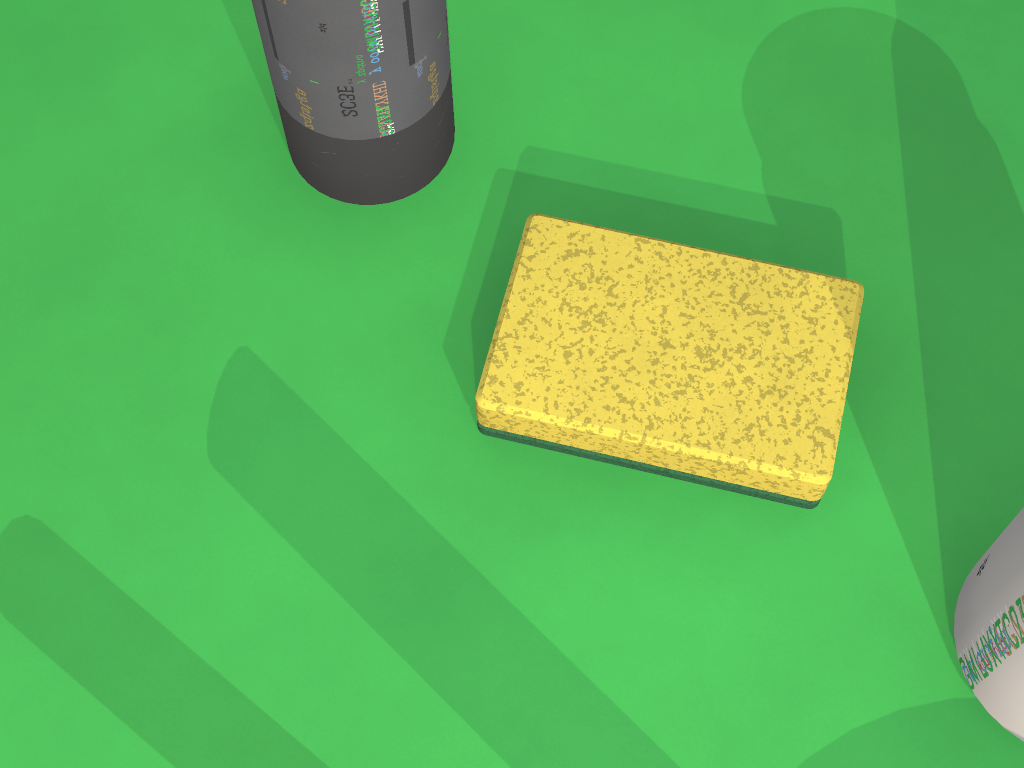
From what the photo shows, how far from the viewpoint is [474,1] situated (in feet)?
1.88

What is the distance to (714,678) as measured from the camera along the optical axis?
1.516ft

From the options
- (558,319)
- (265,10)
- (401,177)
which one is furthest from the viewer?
(401,177)

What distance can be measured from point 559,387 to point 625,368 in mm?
22

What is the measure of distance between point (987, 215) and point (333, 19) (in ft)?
0.78

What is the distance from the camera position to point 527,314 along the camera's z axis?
0.49 metres

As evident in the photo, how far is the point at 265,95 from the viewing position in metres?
0.56

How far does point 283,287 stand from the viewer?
521 mm

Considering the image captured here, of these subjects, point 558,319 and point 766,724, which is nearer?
point 766,724

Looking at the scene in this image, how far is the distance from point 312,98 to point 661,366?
0.14m

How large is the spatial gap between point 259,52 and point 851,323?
0.24m

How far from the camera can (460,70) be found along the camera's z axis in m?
0.56

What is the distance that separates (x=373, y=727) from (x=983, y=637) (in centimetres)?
18.0

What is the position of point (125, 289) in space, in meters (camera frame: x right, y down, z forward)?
(-0.132, -0.032, 0.521)

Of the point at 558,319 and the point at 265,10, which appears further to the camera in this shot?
the point at 558,319

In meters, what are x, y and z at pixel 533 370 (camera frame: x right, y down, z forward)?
(0.007, -0.004, 0.480)

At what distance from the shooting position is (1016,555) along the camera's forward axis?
404 mm

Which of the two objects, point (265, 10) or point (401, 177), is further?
point (401, 177)

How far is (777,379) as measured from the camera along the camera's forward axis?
478mm

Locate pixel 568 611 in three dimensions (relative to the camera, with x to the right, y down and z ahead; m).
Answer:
(0.017, 0.070, 0.471)

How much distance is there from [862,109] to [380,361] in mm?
198

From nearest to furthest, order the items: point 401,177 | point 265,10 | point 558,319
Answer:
point 265,10 < point 558,319 < point 401,177

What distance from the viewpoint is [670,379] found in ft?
1.57
